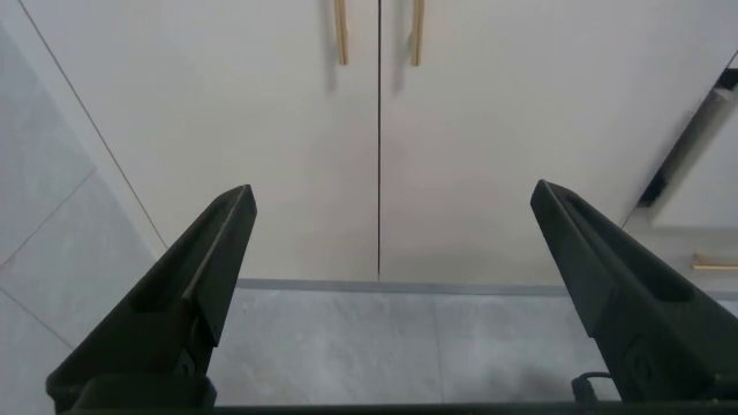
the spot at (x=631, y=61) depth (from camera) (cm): 40.7
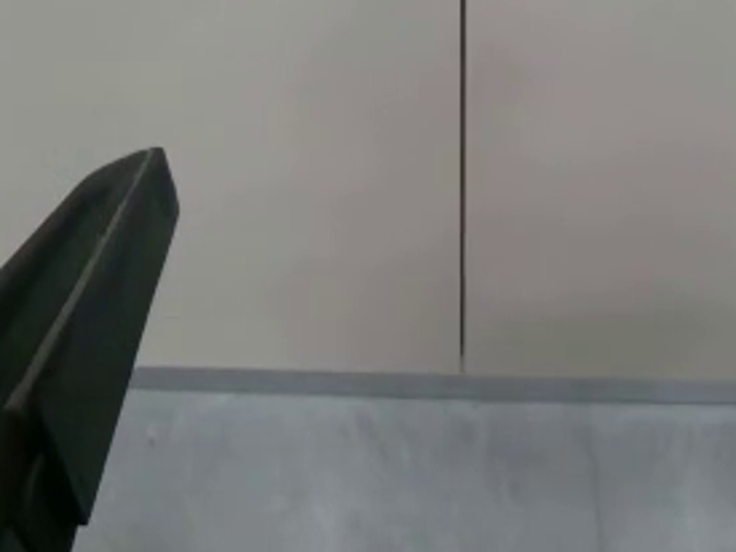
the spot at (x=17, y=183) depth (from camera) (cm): 58.7
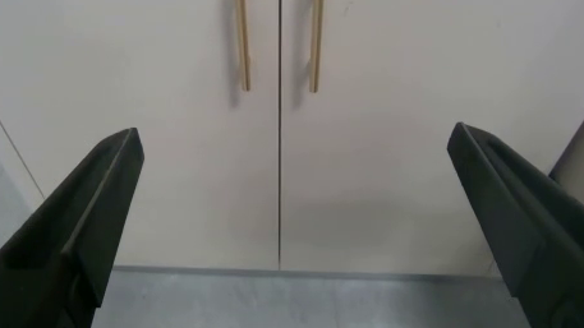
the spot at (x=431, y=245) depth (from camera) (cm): 73.1
